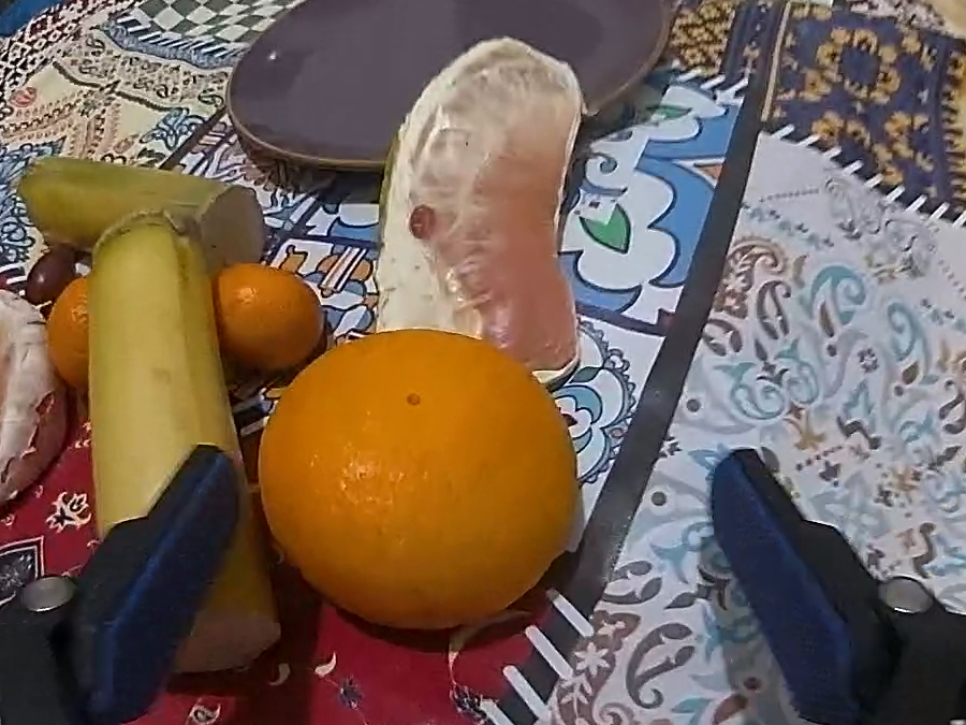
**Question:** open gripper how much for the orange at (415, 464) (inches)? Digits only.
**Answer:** 2.3

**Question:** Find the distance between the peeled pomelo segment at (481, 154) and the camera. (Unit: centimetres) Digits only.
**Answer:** 18.3

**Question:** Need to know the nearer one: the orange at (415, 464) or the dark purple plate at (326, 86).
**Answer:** orange

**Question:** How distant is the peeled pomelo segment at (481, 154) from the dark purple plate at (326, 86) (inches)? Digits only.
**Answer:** 5.1

